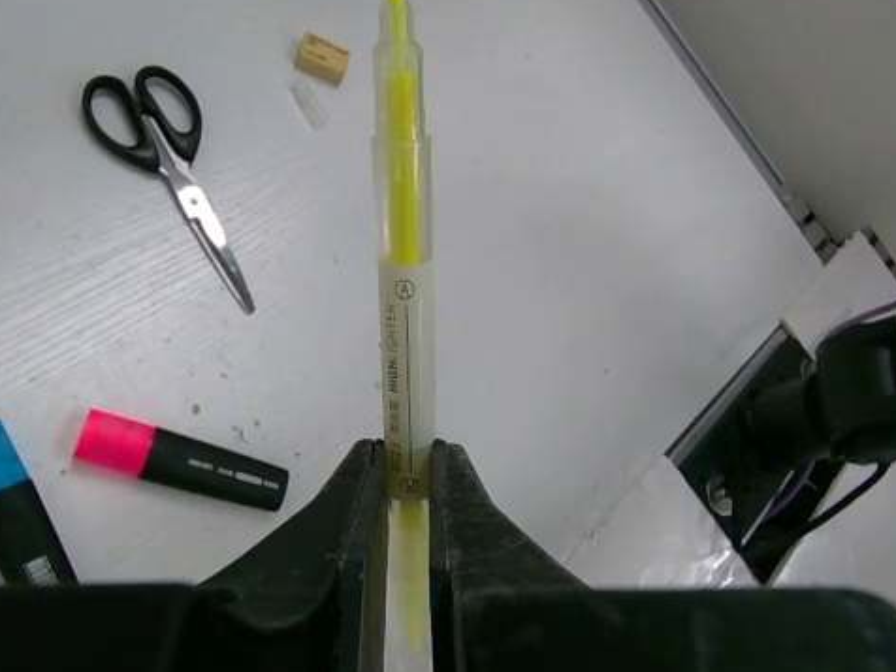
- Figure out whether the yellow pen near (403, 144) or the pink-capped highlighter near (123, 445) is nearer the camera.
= yellow pen
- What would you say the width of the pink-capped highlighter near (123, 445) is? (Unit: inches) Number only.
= 0.9
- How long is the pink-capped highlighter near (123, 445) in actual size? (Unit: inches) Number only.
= 4.0
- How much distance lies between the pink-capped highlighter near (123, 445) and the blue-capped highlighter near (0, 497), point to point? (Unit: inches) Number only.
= 2.2
